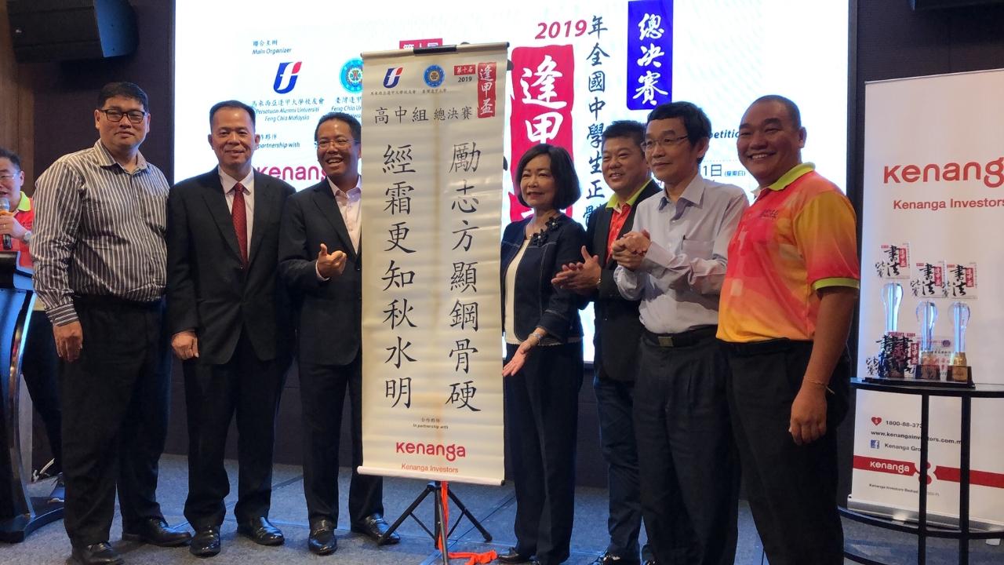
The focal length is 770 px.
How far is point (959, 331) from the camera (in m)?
2.824
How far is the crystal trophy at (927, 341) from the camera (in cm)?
273.4
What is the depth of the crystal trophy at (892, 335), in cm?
305.5
